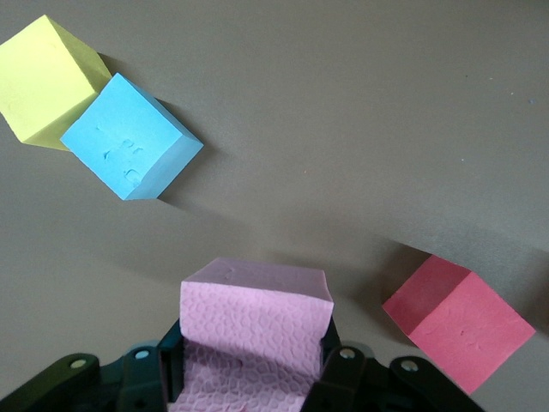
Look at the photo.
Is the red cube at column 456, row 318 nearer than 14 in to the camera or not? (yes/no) Yes
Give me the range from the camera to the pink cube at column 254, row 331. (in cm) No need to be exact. 12 cm or so.
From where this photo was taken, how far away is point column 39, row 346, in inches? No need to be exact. Roughly 12 in from the viewpoint.
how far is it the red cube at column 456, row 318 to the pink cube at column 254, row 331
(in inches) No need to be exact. I get 6 in.
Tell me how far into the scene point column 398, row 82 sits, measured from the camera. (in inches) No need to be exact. It's 11 in away.
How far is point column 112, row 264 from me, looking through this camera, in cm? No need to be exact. 29 cm from the camera.
